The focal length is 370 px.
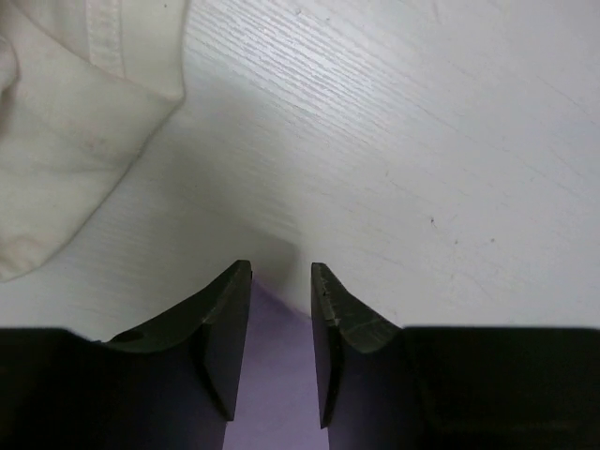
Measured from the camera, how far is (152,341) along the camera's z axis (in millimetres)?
69

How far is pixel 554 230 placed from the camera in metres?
0.186

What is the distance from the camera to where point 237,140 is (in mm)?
147

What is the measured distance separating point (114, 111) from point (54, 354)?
114 millimetres

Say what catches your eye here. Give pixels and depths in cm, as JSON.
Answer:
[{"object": "cream t-shirt", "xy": [66, 122], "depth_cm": 12.6}]

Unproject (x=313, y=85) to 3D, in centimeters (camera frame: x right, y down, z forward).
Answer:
(0.8, -5.6, 14.5)

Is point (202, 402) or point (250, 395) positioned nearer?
point (202, 402)

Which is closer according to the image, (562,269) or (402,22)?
(402,22)

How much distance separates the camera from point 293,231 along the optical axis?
0.540 ft

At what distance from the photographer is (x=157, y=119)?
0.431 feet

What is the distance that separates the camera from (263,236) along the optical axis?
0.536 ft

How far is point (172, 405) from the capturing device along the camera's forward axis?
6.1 centimetres

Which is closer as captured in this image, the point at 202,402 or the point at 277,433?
the point at 202,402

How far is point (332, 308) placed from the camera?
0.094m

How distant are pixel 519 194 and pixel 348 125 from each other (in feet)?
0.307

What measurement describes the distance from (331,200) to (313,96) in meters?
0.044

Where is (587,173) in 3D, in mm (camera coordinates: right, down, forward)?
(144, -27, 178)

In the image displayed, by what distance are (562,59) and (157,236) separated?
0.619 ft
